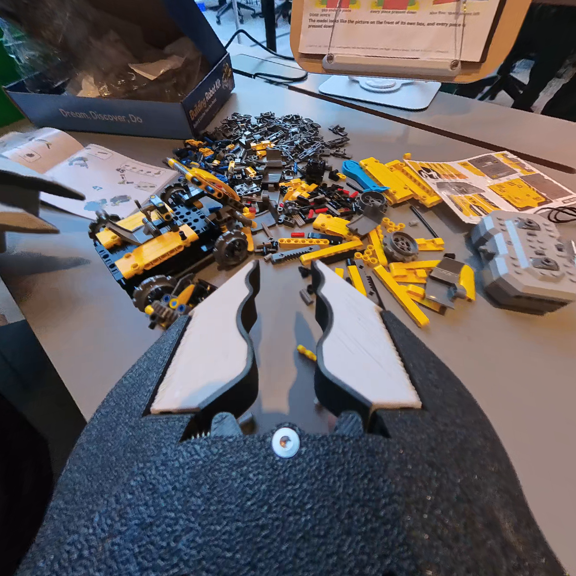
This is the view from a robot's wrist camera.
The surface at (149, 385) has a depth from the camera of 7 cm.
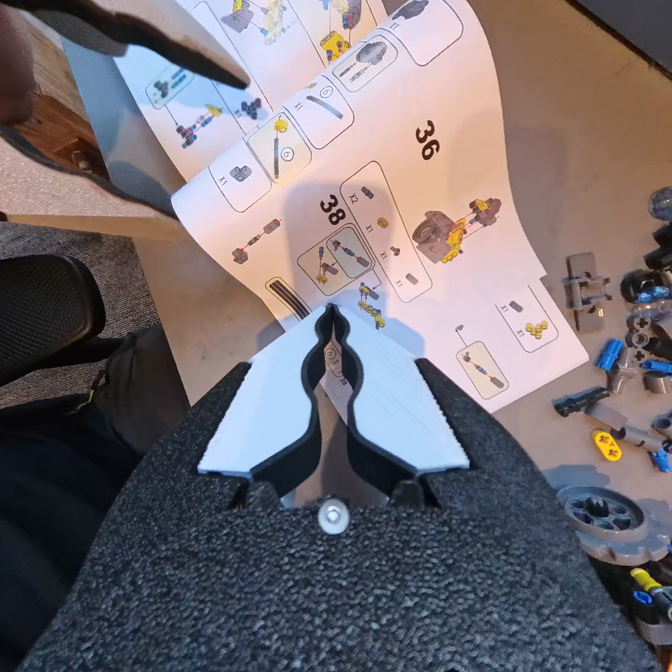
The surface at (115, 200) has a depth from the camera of 10 cm.
